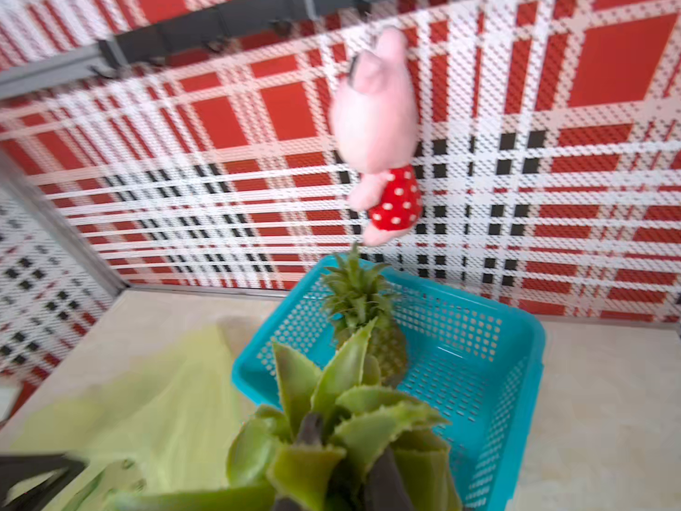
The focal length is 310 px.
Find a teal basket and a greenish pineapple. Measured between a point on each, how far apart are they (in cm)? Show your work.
Teal basket: pixel (475, 341), depth ≈ 46.0 cm
Greenish pineapple: pixel (360, 300), depth ≈ 36.0 cm
Gap in the image plane ≈ 18.9 cm
Depth gap = 46.0 − 36.0 = 10.0 cm
Straight-line distance = √(gap in the image plane² + depth gap²) = √(18.9² + 10.0²) = 21.4 cm
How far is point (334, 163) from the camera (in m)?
0.472
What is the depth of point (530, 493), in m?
0.359
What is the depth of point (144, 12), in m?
0.382
